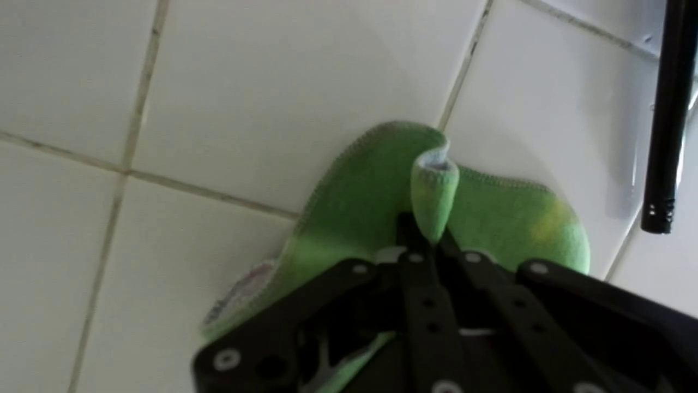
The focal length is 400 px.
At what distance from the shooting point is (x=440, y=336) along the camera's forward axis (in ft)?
0.280

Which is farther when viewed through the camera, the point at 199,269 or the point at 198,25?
the point at 199,269

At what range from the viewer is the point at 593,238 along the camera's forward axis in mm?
192

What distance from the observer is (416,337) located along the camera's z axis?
8.5 centimetres

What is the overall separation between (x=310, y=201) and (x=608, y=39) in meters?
0.141

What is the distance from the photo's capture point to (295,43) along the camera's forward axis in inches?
5.83

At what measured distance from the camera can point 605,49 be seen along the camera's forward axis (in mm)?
168

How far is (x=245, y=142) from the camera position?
0.155 meters

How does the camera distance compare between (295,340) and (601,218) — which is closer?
(295,340)

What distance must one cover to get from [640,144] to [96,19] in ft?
0.742

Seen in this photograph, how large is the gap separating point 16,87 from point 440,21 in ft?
0.504

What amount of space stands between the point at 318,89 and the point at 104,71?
0.075m

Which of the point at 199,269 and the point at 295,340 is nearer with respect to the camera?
the point at 295,340

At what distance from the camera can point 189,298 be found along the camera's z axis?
167 millimetres

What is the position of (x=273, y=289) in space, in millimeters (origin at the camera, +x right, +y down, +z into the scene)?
(-31, 37, 160)

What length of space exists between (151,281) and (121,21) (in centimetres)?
9.8

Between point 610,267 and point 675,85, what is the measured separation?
0.087m

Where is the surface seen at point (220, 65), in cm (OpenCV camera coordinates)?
(-4.8, -4.8, 14.6)

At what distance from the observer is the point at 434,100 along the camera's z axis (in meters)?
0.162

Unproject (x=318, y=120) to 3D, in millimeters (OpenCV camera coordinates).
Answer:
(-13, -30, 157)

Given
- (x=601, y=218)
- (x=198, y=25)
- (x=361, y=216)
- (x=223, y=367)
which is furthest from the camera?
(x=601, y=218)

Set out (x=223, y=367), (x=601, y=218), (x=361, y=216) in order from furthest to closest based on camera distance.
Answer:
(x=601, y=218) → (x=361, y=216) → (x=223, y=367)

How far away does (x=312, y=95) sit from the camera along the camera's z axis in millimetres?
154
